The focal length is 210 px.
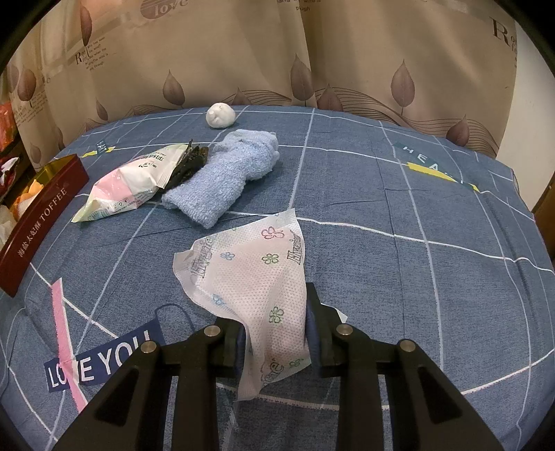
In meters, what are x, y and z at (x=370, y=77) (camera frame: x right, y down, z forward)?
(0.167, -0.276, 0.273)

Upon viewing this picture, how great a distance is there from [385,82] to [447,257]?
0.324 metres

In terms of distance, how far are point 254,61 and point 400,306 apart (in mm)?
415

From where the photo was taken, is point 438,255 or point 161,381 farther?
point 438,255

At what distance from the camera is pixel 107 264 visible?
0.138 meters

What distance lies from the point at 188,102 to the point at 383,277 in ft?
1.544

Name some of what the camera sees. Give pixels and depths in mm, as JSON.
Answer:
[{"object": "blue bedspread", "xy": [417, 278], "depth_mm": 129}, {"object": "dark hair clip", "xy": [188, 163], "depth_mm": 164}, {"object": "small white ball", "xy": [220, 116], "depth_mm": 273}, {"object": "folded light blue towel", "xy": [225, 177], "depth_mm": 157}, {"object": "white flower-printed wipe packet", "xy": [249, 278], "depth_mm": 97}]

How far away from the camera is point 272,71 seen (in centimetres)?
30.2

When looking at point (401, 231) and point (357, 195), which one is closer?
point (401, 231)

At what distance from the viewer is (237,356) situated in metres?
0.069

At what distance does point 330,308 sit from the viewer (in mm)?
93

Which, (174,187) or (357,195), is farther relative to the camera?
(357,195)

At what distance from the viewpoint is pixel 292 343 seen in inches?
3.50

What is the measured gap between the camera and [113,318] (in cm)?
11.0

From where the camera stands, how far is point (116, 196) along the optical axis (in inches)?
6.48

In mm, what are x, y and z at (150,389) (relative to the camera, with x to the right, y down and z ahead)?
(-39, 48, 44)

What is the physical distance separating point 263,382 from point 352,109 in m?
0.420

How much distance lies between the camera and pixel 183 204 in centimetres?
14.5
